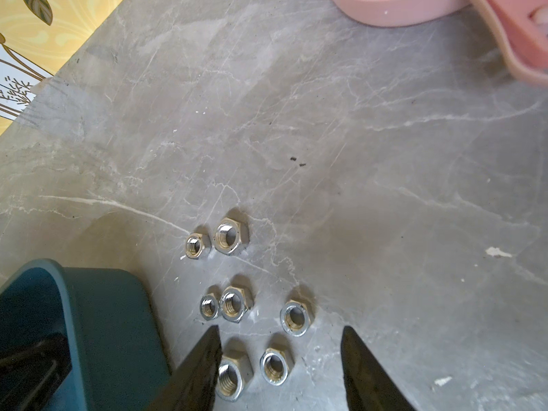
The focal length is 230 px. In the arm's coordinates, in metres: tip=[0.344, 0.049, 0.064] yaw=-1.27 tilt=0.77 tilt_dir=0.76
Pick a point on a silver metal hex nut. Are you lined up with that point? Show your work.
Silver metal hex nut: at (277, 363)
Spot straight below the gripper: (314, 310)
Error right in the image: about -0.024 m
Error up in the image: about -0.031 m
Image right, in the arm's axes = (cos(yaw), sin(yaw)) = (cos(-1.27), sin(-1.27)) = (0.296, -0.955)
Image up, in the arm's axes = (-sin(yaw), cos(yaw)) = (0.955, 0.296)
Move = error right * image right + error up * image up = -0.024 * (0.296, -0.955) + (-0.031) * (0.955, 0.296) = (-0.037, 0.014) m
Goal = tip + move = (0.344, 0.049) + (-0.037, 0.014) = (0.307, 0.063) m
Distance to move = sqrt((-0.037)^2 + 0.014^2) = 0.040 m
Lined up (within 0.02 m)? 0.040 >= 0.02, so no
